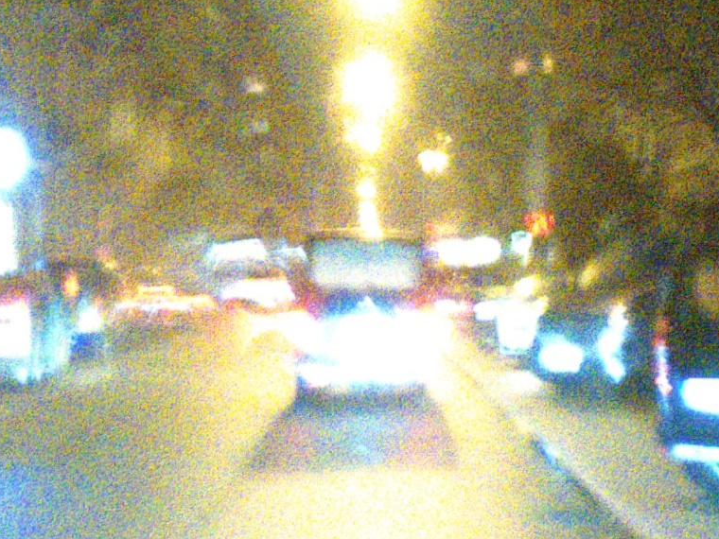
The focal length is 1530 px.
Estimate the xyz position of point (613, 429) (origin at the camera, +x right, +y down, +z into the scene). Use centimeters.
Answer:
(250, 150, 1495)

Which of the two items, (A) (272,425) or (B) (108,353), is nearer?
(A) (272,425)

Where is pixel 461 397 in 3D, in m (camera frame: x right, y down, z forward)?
(1.28, 1.53, 19.15)

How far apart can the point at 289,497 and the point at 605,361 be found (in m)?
8.25

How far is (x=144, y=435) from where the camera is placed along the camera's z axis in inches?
583

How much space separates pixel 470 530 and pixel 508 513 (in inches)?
26.5

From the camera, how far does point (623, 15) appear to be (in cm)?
2448

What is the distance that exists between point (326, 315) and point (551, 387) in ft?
9.59

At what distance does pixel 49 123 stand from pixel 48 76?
4.26ft

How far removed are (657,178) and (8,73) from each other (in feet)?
110

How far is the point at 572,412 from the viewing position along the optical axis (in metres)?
16.3

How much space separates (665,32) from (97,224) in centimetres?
2400

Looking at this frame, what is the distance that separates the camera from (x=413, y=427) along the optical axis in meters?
15.2

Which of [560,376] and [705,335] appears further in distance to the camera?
[560,376]

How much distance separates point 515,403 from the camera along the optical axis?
59.0 feet

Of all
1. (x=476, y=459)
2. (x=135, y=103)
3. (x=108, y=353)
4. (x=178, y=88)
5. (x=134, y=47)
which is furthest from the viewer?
(x=178, y=88)

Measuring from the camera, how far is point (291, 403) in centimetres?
1793

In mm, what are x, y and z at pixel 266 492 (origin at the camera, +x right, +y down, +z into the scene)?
(-662, 1518, 10911)

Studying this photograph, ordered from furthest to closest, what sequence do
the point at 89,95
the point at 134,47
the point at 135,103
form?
the point at 135,103
the point at 134,47
the point at 89,95

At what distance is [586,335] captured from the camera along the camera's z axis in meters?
18.3

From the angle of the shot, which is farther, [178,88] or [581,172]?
[178,88]

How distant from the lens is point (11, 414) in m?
16.5

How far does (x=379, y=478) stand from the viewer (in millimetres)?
11822
